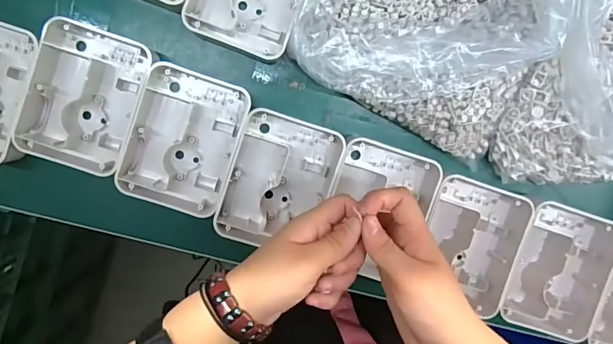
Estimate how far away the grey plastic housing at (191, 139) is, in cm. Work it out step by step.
Edges: (205, 75), (161, 206)
Actual size: about 13.4 cm
Size in pixels = sqrt((205 - 161)^2 + (206 - 75)^2) = 138 px
Focal length: about 420 px
Distance from the camera = focal length * actual size / size in pixels = 420 * 13.4 / 138 = 40.8 cm
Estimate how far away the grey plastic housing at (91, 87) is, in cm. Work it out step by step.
Edges: (102, 30), (58, 163)
Actual size: about 13.1 cm
Size in pixels = sqrt((102 - 58)^2 + (163 - 30)^2) = 140 px
Distance from the camera = focal length * actual size / size in pixels = 420 * 13.1 / 140 = 39.3 cm
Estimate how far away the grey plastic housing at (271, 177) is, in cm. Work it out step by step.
Edges: (297, 119), (256, 246)
Actual size: about 13.3 cm
Size in pixels = sqrt((297 - 256)^2 + (246 - 119)^2) = 133 px
Distance from the camera = focal length * actual size / size in pixels = 420 * 13.3 / 133 = 42.0 cm
